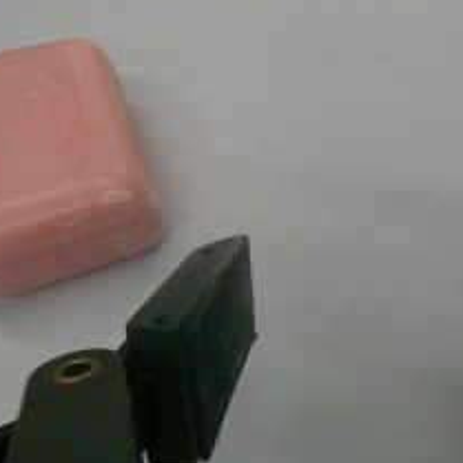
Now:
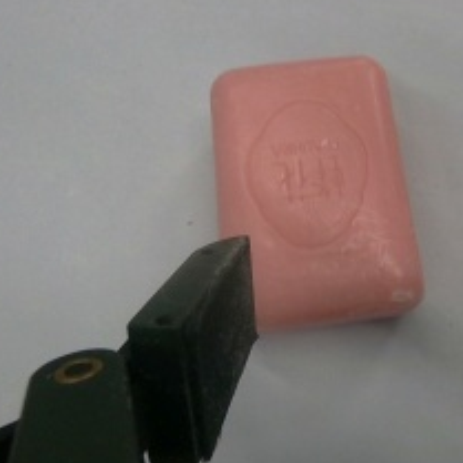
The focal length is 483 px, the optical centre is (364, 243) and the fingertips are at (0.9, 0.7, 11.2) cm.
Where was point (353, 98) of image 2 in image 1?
[64, 62]
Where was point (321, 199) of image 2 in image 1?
[27, 136]
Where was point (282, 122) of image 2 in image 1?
out of view
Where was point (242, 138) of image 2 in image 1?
out of view
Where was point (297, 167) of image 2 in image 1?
[4, 117]
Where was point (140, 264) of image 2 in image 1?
out of view
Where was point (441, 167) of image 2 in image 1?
[187, 128]
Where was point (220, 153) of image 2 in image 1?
out of view
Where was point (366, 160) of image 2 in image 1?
[76, 101]
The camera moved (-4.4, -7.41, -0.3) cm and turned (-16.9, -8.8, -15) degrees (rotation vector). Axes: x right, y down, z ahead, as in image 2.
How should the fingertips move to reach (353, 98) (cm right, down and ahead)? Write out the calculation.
Same point in image 1: (64, 62)
Lens distortion: small
With the camera's turn undone = (64, 62) rotated by (16.9, 8.8, 15) degrees = (193, -178)
Parallax in y = -178 − 98 = -276 px
Pixels from centre = -178 − 243 = -421 px
Depth = (focal length × move down − pixels from centre × move ahead) / parallax = (483 × (-7.41) − (-421) × (-0.3)) / (-276) = (-3579.03 − 126.3) / (-276) = -3705.33 / (-276) = 13.4 cm
Right of the camera = (x − centre x) × depth / focal length = (353 − 364) × 13.4 / 483 = -0.3 cm
Down from the camera = (y − centre y) × depth / focal length = (98 − 243) × 13.4 / 483 = -4.0 cm
Offset = (right, down, depth) − fingertips = (-0.3, -4.0, 13.4) − (0.9, 0.7, 11.2) = (-1.2, -4.7, 2.2) cm
If I closed now, would that point be between the fingertips? no
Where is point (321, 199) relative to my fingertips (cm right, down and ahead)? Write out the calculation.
Same point in image 1: (27, 136)
Lens distortion: small
With the camera's turn undone = (27, 136) rotated by (16.9, 8.8, 15) degrees = (148, -93)
Parallax in y = -93 − 199 = -292 px
Pixels from centre = -93 − 243 = -336 px
Depth = (focal length × move down − pixels from centre × move ahead) / parallax = (483 × (-7.41) − (-336) × (-0.3)) / (-292) = (-3579.03 − 100.8) / (-292) = -3679.83 / (-292) = 12.6 cm
Right of the camera = (x − centre x) × depth / focal length = (321 − 364) × 12.6 / 483 = -1.1 cm
Down from the camera = (y − centre y) × depth / focal length = (199 − 243) × 12.6 / 483 = -1.1 cm
Offset = (right, down, depth) − fingertips = (-1.1, -1.1, 12.6) − (0.9, 0.7, 11.2) = (-2.0, -1.8, 1.4) cm
If I closed now, would that point be between the fingertips? no
